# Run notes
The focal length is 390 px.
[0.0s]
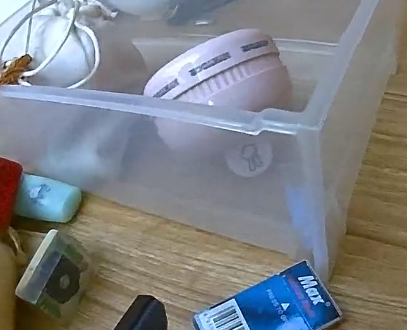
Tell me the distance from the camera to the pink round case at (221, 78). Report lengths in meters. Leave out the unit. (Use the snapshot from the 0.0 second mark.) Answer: 0.138
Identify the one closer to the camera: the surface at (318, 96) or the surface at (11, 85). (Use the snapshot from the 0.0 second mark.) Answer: surface at (318, 96)
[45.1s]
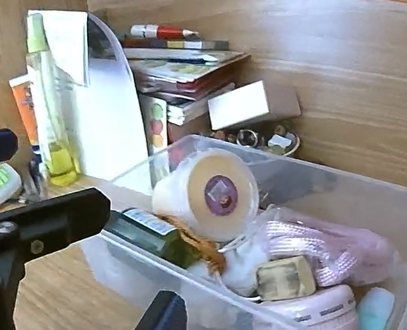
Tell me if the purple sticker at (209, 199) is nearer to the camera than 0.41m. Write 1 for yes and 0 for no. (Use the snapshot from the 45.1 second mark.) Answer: 1
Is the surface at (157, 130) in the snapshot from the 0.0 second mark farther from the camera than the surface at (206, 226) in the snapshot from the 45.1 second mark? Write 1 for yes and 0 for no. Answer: 0
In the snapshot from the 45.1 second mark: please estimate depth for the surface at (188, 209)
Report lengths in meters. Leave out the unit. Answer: 0.254
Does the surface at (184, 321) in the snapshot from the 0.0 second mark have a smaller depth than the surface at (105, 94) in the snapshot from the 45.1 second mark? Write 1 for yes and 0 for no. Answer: 1
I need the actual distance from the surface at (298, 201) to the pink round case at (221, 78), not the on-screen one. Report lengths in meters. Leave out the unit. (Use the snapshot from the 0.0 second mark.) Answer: 0.056
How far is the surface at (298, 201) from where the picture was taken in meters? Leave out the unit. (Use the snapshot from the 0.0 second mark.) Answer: 0.107
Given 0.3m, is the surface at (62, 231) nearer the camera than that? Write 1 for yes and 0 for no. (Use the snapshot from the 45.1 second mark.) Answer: 1
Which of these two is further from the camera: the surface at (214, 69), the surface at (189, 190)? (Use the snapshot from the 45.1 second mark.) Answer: surface at (214, 69)
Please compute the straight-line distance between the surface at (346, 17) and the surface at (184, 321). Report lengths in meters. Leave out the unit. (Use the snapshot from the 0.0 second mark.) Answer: 0.191
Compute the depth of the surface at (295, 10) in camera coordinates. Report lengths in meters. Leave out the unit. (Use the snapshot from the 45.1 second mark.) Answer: 0.385
